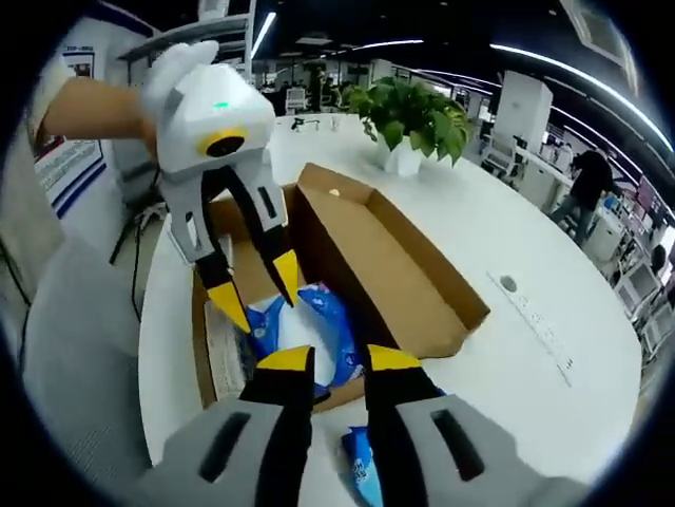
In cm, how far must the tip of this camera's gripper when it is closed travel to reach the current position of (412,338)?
6.9

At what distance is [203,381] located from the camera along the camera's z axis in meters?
0.121

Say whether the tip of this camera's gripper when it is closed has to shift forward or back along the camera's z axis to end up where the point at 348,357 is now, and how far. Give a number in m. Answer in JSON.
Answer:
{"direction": "forward", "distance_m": 0.054}

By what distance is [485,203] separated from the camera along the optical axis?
0.552 m

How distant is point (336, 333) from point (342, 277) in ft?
0.191

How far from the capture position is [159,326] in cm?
22.0

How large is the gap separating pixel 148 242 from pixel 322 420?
2072 mm

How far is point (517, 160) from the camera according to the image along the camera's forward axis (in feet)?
6.771

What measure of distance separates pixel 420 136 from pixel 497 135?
290.0 cm

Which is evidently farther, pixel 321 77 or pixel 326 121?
pixel 321 77

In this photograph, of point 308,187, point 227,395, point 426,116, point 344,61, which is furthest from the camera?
point 344,61

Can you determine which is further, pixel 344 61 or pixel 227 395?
pixel 344 61

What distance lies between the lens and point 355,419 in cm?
17.4

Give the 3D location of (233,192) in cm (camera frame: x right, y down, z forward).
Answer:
(-8.4, -4.6, 16.1)

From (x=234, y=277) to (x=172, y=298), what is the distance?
0.358 ft

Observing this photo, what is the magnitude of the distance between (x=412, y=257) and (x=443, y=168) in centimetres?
58.1

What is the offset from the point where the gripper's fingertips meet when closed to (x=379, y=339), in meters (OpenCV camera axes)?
(0.023, 0.021, 0.048)

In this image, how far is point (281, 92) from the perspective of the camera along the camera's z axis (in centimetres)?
221.3

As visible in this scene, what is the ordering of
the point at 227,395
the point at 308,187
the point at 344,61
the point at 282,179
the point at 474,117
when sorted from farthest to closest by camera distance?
the point at 344,61, the point at 474,117, the point at 282,179, the point at 308,187, the point at 227,395

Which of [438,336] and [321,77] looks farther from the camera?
[321,77]

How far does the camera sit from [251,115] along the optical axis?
0.304 ft

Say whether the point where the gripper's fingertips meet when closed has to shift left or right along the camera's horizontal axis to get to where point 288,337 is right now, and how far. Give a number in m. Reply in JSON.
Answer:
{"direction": "left", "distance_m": 0.058}

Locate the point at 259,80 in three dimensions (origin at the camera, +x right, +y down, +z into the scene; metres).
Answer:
(-2.158, -4.655, 4.539)

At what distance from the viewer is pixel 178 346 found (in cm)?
20.7

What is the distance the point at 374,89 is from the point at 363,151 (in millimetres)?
317

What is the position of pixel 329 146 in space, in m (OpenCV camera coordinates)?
(-0.034, -0.401, 0.796)

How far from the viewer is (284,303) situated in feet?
0.718
